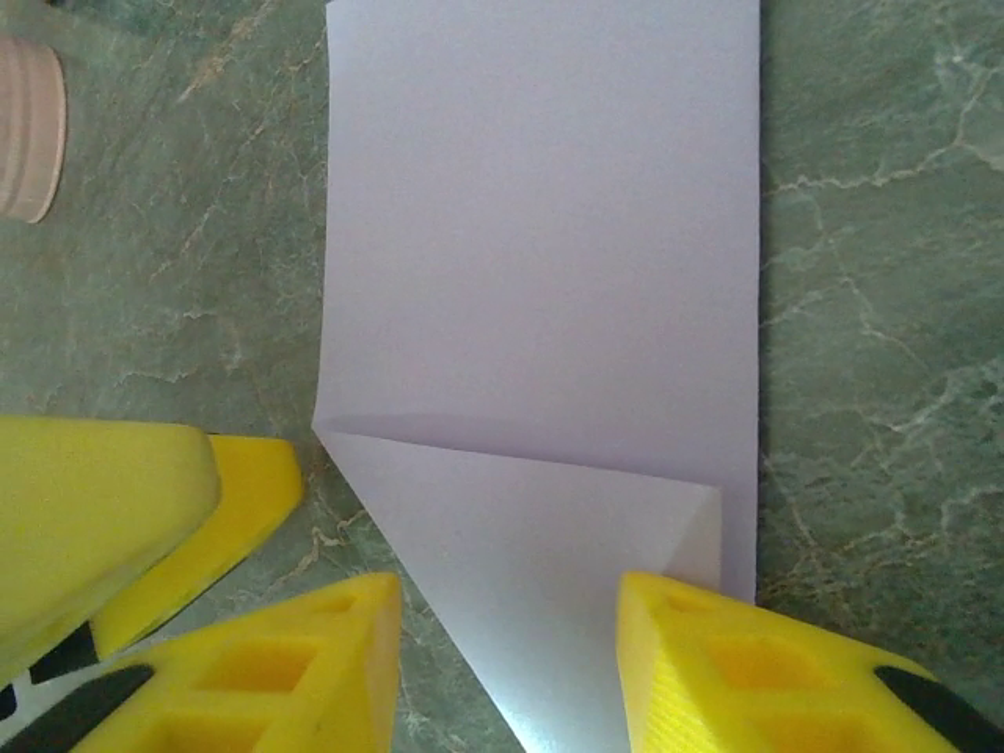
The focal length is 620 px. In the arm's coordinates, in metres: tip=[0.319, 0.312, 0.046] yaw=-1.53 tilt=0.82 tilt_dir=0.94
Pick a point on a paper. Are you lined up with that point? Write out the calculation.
Paper: pixel (538, 349)
Where the gripper would land if lowered vertically: (598, 565)
Offset right in the image ≈ -0.014 m
Offset up in the image ≈ 0.041 m
Image right, in the arm's axes = (cos(yaw), sin(yaw)) = (cos(-1.53), sin(-1.53)) = (0.041, -0.999)
Image up, in the arm's axes = (-sin(yaw), cos(yaw)) = (0.999, 0.041)
Move = offset right × image right + offset up × image up = -0.014 × (0.041, -0.999) + 0.041 × (0.999, 0.041) = (0.040, 0.016) m
Target = tip + move = (0.319, 0.312) + (0.040, 0.016) = (0.359, 0.328) m
Length of the move = √(0.040² + 0.016²) = 0.043 m
Lined up (within 0.02 m)? 0.043 ≥ 0.02, so no
